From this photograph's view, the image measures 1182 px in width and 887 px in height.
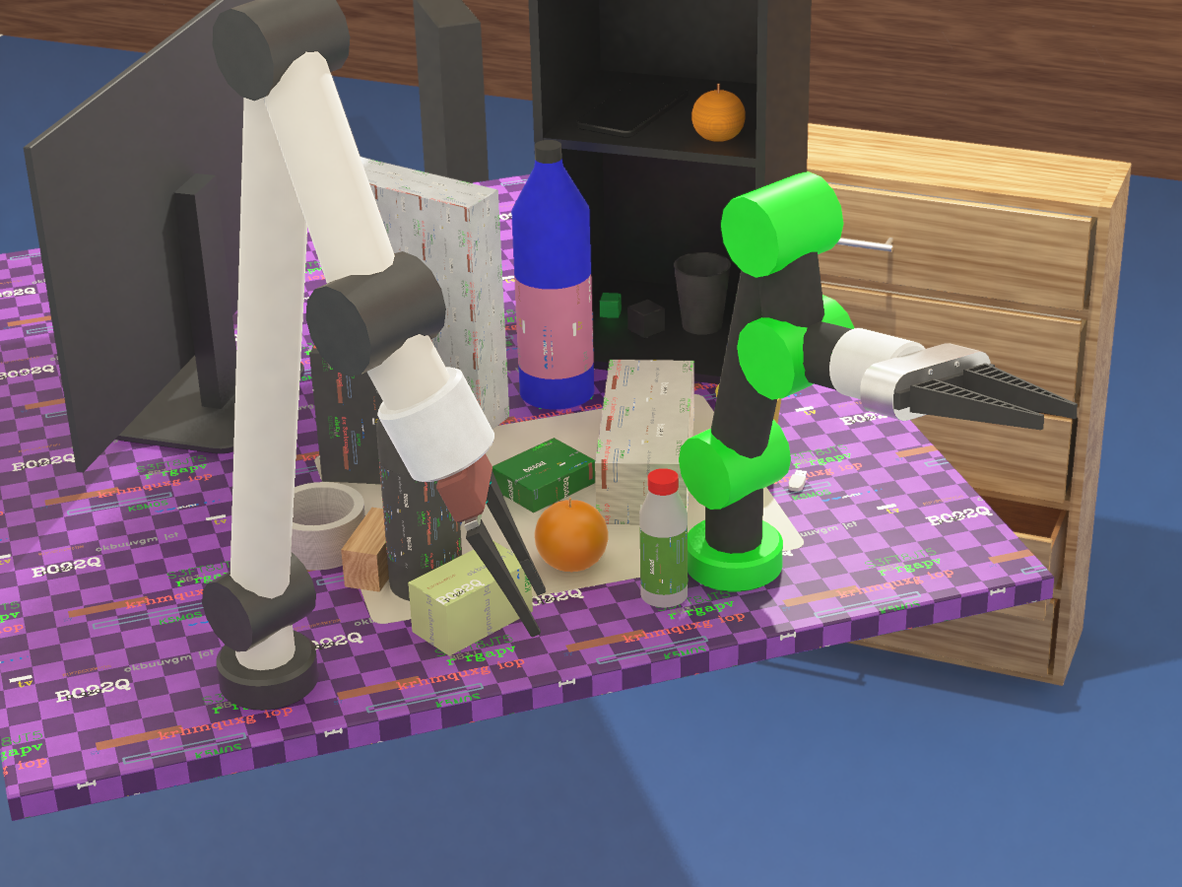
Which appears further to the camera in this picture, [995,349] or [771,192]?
[995,349]

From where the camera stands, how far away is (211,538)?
235.4 cm

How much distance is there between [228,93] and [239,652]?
76.3cm

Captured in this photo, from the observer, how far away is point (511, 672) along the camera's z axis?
6.998 feet

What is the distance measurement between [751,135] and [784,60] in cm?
9.3

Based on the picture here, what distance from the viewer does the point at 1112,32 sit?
5.27m

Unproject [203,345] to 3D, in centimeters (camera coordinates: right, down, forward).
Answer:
(-44.3, -11.2, 254.0)

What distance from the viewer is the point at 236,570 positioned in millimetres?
2032

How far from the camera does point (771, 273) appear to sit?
6.615ft

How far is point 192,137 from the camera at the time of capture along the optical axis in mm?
2480

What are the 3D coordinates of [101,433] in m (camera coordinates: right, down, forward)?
(-0.520, -0.011, 2.359)

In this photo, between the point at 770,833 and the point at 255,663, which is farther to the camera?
the point at 770,833

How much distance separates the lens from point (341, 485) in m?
2.35

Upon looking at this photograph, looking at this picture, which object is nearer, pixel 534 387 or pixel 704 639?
pixel 704 639

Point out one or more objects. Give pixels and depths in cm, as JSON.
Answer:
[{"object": "plug", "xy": [797, 481], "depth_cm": 241.1}, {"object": "box", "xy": [544, 474], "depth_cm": 239.6}]

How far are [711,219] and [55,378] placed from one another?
825 mm

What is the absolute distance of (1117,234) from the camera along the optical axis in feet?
10.93

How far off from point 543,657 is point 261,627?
282 millimetres
